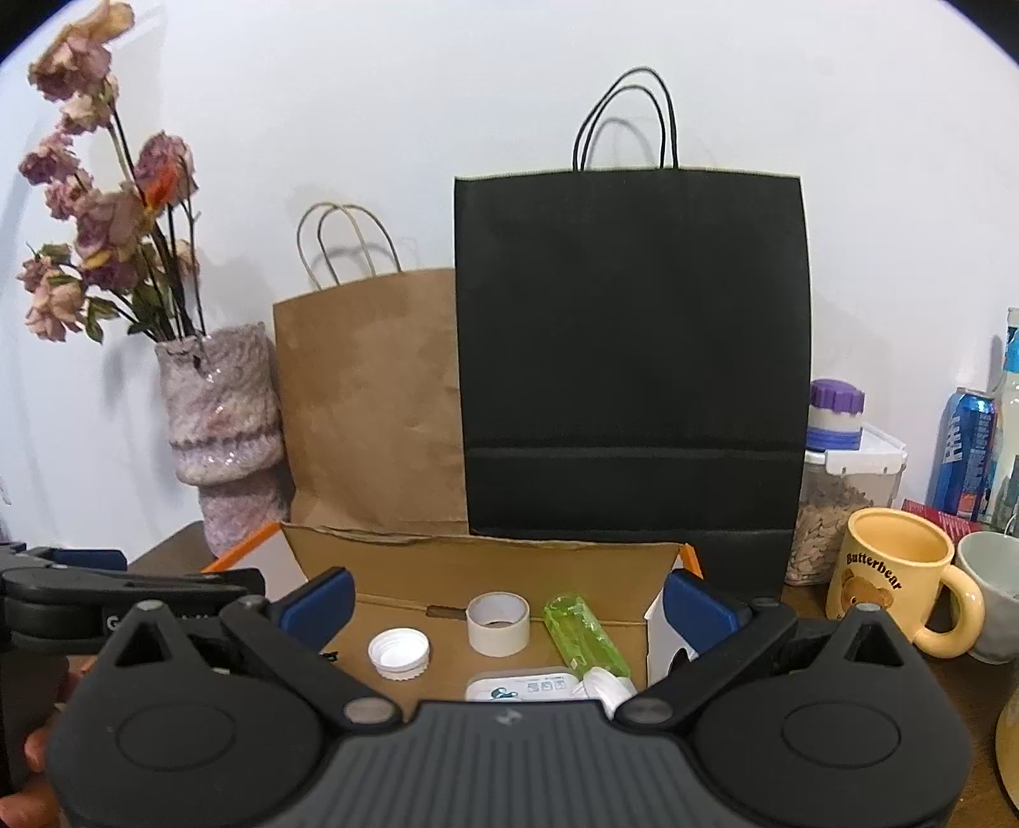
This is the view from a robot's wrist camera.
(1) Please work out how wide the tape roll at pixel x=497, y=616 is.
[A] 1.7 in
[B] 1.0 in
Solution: A
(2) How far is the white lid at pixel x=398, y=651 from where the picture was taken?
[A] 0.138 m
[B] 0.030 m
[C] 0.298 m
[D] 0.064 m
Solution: C
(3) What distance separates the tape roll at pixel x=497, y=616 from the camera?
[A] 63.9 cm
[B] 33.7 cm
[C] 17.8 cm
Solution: B
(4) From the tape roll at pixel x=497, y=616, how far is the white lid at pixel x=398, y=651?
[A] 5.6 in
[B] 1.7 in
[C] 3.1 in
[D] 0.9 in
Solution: C
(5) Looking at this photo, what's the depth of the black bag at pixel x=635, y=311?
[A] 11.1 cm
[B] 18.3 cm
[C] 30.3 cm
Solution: C
